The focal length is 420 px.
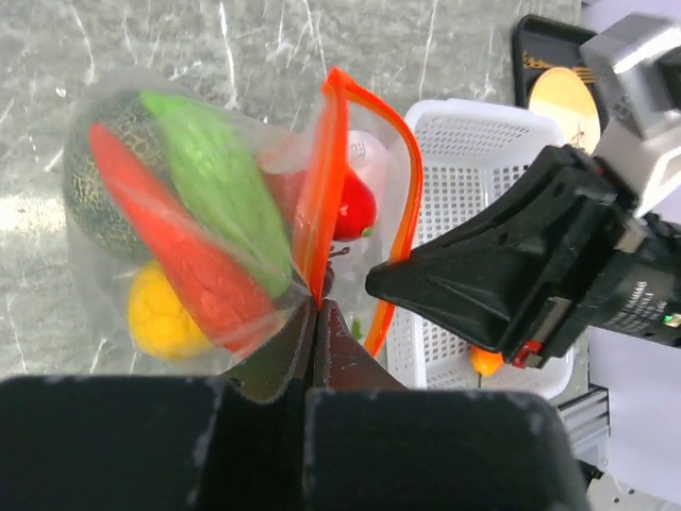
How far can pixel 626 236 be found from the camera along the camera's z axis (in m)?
0.167

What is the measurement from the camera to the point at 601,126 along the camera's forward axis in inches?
29.03

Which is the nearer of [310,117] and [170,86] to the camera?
[170,86]

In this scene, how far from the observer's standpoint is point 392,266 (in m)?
0.226

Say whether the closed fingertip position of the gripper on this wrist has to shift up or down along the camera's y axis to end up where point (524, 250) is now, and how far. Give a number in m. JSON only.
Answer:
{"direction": "up", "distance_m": 0.021}

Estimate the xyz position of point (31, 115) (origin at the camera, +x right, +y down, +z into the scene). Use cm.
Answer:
(-24.8, -11.5, 33.2)

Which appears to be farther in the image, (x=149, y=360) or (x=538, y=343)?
(x=149, y=360)

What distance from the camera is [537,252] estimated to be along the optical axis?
0.632 feet

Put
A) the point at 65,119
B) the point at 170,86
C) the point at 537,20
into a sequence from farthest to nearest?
the point at 537,20
the point at 170,86
the point at 65,119

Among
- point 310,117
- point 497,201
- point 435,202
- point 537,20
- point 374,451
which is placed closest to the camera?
point 374,451

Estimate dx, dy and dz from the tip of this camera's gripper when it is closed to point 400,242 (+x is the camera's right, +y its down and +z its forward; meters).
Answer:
(0.039, -0.026, 0.077)

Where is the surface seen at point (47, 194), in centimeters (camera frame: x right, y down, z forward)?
(-23.9, -5.3, 33.8)

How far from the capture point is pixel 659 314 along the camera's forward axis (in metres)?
0.189

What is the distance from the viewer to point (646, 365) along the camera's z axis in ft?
2.391

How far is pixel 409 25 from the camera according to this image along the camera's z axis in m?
0.528

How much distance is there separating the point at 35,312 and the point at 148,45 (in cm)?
25.2

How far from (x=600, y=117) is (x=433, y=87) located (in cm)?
39.0

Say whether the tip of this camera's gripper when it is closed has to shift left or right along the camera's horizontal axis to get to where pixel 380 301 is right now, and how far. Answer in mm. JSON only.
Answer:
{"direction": "right", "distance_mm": 30}

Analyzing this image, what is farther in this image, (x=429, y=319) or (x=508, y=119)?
(x=508, y=119)

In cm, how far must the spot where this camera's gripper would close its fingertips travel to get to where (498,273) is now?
10.4

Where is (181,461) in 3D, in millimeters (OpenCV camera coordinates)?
(-12, 15, 31)

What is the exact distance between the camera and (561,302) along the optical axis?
190 mm

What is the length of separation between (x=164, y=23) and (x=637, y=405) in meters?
0.930

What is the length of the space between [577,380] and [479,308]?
660mm

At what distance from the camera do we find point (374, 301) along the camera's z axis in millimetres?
240

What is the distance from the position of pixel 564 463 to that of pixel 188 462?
28 mm

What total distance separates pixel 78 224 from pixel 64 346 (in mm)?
103
